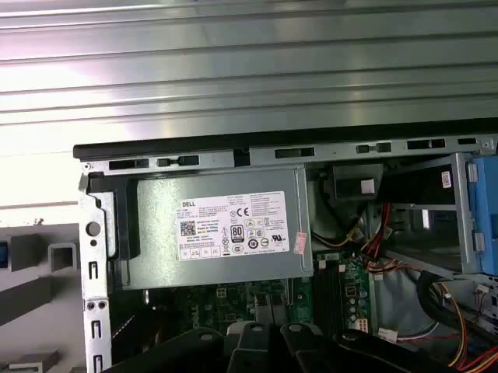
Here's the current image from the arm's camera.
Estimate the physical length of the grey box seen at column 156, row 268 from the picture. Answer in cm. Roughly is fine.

I make the grey box seen at column 156, row 268 about 12 centimetres.

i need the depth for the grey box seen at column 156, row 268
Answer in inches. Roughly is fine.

8 inches from the camera.

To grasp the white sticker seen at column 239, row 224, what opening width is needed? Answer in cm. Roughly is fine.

That'd be about 4 centimetres.

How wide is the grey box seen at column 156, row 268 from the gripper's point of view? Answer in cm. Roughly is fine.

It measures about 8 centimetres.

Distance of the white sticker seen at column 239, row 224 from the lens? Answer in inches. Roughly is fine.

The camera is 8 inches from the white sticker seen at column 239, row 224.

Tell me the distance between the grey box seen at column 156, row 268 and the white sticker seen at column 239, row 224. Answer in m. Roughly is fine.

About 0.06 metres.

